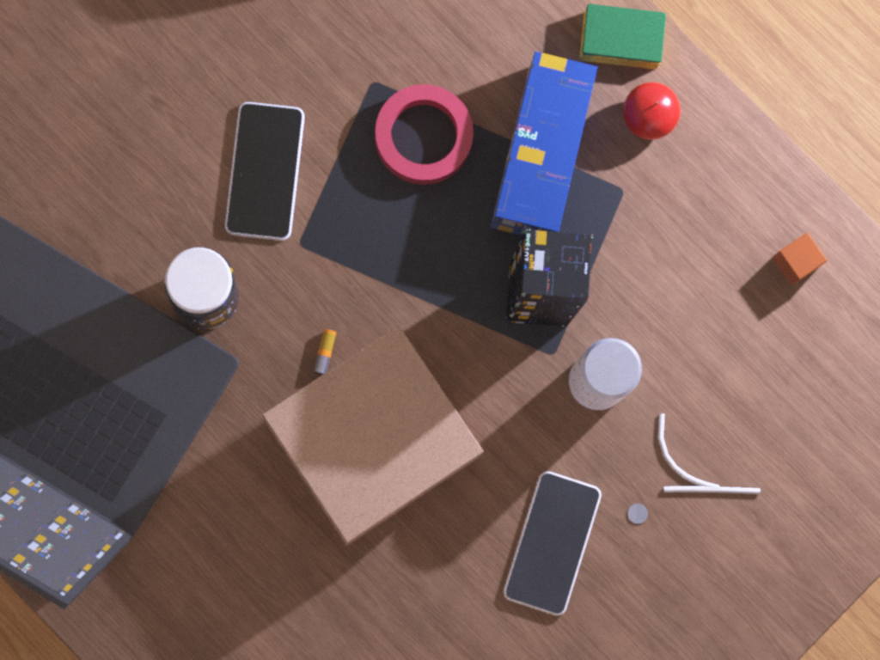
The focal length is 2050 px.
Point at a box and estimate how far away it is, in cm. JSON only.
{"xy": [549, 278], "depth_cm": 213.8}
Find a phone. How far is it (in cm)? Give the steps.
Pixel: (552, 543)
Edges: (532, 607), (572, 480)
Size in the image = sqrt((572 - 532)^2 + (607 - 480)^2) = 133 px
Actual size: about 14.8 cm
Distance = focal length * actual size / size in the image = 2050 * 14.8 / 133 = 228.1 cm
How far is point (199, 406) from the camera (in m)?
2.289
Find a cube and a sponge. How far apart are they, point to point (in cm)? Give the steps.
Cube: at (799, 259), depth: about 231.9 cm
Sponge: at (622, 36), depth: about 235.3 cm
Offset in the image plane: about 32.3 cm
Depth offset = 235.3 - 231.9 = 3.4 cm
Straight-line distance = sqrt(offset in the image plane^2 + depth offset^2) = sqrt(32.3^2 + 3.4^2) = 32.5 cm
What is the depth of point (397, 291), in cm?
233.1
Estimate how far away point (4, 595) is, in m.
3.110
